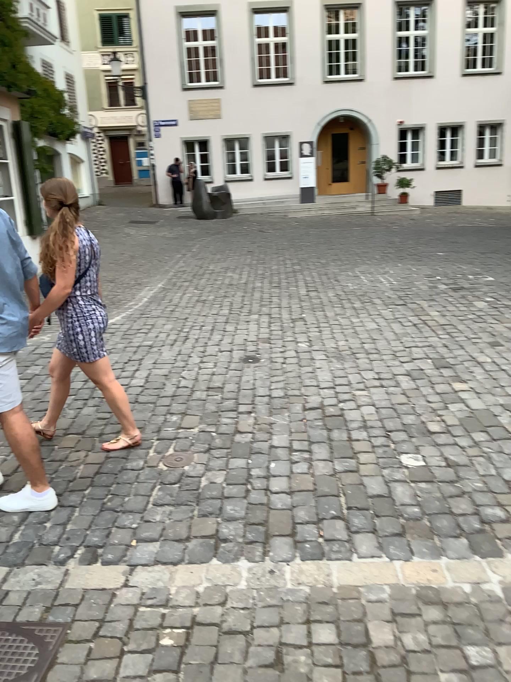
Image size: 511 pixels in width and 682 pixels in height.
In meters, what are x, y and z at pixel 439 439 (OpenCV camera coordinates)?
(1.13, 0.62, 3.51)

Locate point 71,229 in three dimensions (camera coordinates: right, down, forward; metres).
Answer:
(-1.00, -0.60, 3.09)

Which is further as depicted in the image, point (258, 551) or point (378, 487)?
point (378, 487)

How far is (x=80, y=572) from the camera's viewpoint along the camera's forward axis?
2482mm

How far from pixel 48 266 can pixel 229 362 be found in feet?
7.34

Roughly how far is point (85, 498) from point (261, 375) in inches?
77.5

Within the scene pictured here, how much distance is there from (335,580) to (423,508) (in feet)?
2.30

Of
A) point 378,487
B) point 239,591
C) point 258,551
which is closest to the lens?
point 239,591

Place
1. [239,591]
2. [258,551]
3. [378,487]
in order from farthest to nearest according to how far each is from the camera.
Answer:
[378,487]
[258,551]
[239,591]

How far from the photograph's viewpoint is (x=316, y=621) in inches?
85.7

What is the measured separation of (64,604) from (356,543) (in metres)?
1.28

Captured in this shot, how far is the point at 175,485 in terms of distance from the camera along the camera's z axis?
3.13 m

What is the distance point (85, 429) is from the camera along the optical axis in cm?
384

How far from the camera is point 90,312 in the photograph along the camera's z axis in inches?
131

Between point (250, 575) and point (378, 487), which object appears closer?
point (250, 575)

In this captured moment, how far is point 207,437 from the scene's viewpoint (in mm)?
3666

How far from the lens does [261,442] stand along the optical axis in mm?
3576

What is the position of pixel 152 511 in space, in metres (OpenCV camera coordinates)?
(-0.54, 0.88, 2.90)

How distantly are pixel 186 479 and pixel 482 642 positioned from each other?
168 centimetres

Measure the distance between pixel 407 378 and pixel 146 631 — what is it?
2.93 m

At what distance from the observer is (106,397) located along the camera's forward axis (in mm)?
3473

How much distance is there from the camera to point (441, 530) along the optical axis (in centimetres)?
268
